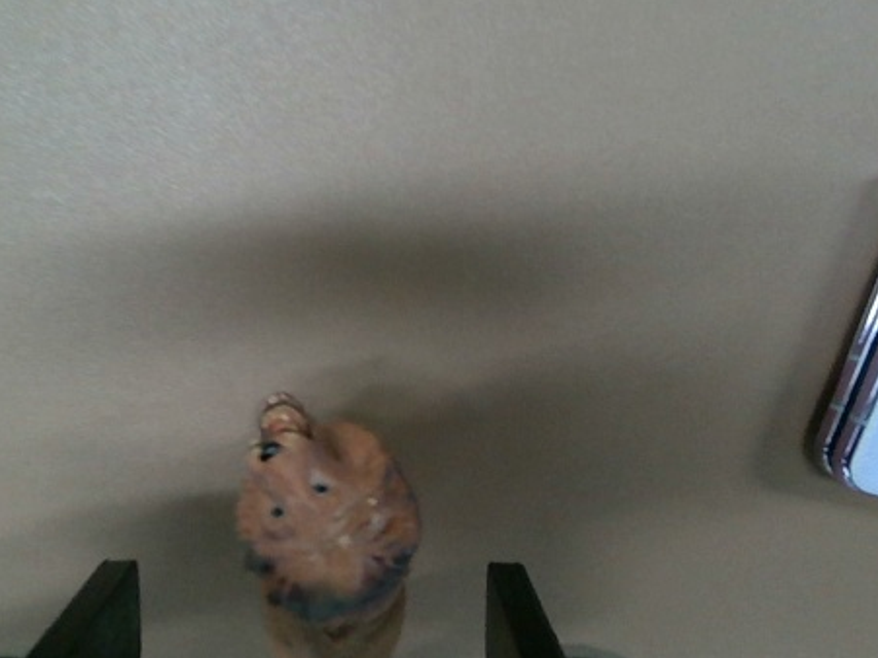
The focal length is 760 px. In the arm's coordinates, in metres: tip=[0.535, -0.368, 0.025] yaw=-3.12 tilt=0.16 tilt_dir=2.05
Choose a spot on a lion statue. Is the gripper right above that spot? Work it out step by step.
Lion statue: pixel (326, 584)
Going straight down, the gripper lands at: (313, 593)
Offset right in the picture: about 0.004 m
Offset up in the picture: about 0.025 m
Picture right, in the arm's axes = (cos(yaw), sin(yaw)) = (cos(-3.12), sin(-3.12)) = (-1.000, -0.022)
Picture up, in the arm's axes = (-sin(yaw), cos(yaw)) = (0.022, -1.000)
Move = offset right * picture right + offset up * picture up = 0.004 * (-1.000, -0.022) + 0.025 * (0.022, -1.000) = (-0.003, -0.025) m
New position = tip + move = (0.535, -0.368) + (-0.003, -0.025) = (0.532, -0.393) m
Distance to move = sqrt((-0.003)^2 + (-0.025)^2) = 0.025 m
Lined up (within 0.02 m)? 0.025 >= 0.02, so no
